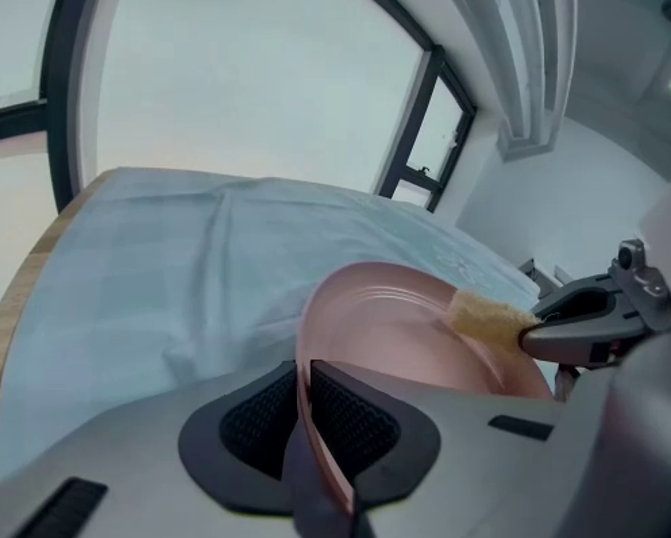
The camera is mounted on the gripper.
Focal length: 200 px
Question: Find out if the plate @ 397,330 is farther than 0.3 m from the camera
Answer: no

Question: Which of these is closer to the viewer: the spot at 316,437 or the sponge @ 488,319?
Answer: The nearer one is the spot at 316,437.

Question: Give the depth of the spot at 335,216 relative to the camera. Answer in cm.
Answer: 40.2 cm or so.

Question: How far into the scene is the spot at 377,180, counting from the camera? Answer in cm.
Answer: It's 127.1 cm away.

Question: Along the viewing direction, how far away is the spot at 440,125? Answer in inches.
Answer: Looks like 50.9 in.

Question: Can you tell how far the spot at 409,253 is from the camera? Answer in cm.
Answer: 38.1 cm, roughly.

